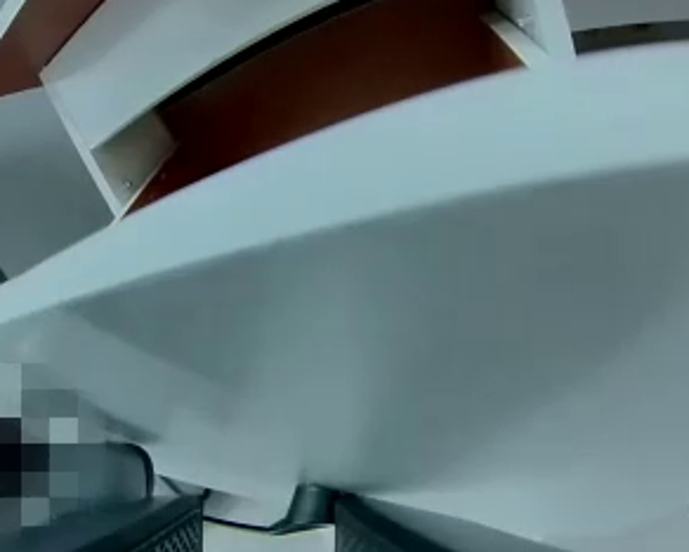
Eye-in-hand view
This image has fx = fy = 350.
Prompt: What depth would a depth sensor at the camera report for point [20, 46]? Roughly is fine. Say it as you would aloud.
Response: Sixteen centimetres

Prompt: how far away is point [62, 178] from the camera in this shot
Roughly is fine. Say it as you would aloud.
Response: Forty-six centimetres

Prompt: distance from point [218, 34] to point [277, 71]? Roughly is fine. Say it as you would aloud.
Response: Nine centimetres

